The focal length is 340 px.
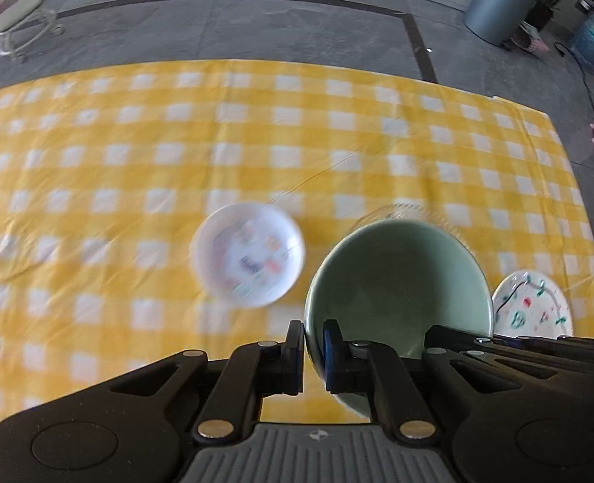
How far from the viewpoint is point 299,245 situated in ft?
1.008

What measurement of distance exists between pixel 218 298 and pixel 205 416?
0.239m

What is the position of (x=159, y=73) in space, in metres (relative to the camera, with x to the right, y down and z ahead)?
(-0.179, -0.215, 0.379)

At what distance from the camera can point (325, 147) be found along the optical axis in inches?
14.32

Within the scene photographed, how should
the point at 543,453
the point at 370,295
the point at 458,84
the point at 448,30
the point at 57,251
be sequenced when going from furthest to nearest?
the point at 448,30, the point at 458,84, the point at 57,251, the point at 370,295, the point at 543,453

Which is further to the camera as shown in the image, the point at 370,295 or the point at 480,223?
the point at 480,223

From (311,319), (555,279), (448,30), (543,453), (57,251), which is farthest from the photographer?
(448,30)

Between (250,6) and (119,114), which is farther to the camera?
(250,6)

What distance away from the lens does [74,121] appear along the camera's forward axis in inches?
13.53

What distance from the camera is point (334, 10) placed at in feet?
3.565

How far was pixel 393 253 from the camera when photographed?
176mm

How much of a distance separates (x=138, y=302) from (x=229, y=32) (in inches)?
40.18

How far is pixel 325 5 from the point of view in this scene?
1.093m

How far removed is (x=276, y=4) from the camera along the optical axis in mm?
1062

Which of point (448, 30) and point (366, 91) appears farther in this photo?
point (448, 30)

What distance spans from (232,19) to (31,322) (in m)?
1.134

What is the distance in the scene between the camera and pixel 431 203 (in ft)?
1.168

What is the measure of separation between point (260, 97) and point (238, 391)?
1.203 ft

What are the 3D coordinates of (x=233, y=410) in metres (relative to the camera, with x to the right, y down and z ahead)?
(-0.014, 0.036, 0.066)

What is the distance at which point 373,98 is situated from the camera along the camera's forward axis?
1.311 feet

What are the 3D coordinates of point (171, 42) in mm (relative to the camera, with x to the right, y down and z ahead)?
(-421, -653, 942)

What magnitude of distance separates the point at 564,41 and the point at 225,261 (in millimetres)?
2422

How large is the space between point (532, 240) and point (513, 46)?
144.2 centimetres
